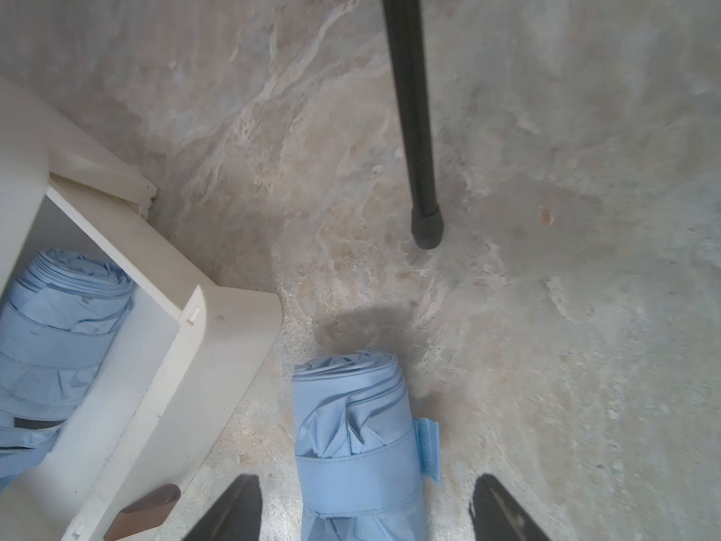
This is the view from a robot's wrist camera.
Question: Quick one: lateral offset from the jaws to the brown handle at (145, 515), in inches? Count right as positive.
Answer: -5.0

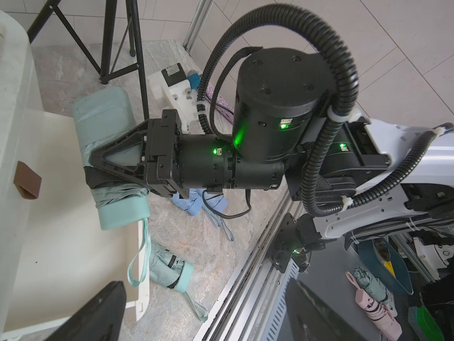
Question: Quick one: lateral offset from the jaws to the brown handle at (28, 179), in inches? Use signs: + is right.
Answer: -6.7

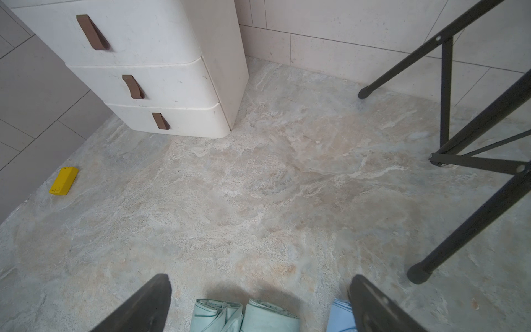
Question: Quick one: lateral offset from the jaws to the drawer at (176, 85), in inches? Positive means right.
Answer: -5.5

